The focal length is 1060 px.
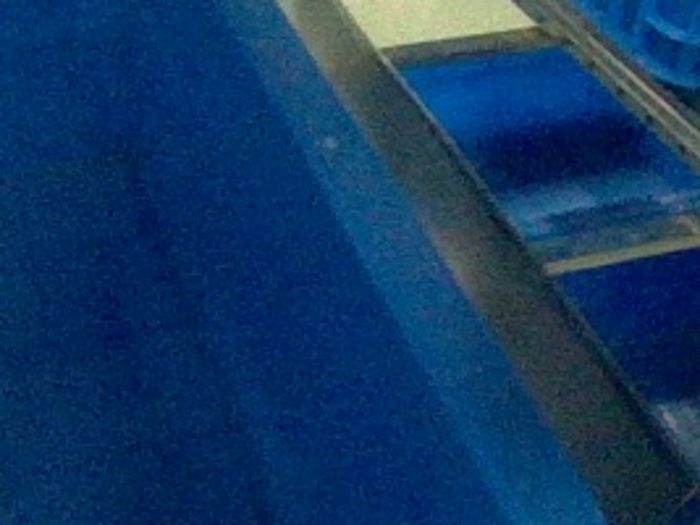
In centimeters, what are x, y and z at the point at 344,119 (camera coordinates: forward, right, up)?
(28.8, -0.2, 3.7)

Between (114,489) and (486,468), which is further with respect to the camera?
(114,489)

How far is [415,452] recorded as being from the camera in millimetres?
236

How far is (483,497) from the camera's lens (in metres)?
0.207

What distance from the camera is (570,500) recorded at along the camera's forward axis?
20.2cm

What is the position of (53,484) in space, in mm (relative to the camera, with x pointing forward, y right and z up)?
(388, -113, -84)

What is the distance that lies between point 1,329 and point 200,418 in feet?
0.329

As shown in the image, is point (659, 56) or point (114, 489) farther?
point (659, 56)

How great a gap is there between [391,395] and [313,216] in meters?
0.056

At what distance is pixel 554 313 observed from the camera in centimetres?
44.6

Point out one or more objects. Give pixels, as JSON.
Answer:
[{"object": "large deep blue bin", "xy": [252, 271]}]

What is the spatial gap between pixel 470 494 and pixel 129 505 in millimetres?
205

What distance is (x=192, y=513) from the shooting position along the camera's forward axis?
0.381 m

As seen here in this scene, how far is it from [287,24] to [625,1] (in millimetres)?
412

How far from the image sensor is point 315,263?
0.282 metres

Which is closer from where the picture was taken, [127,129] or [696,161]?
[127,129]

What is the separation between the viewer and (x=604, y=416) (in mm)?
406

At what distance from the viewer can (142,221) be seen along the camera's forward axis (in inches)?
19.50
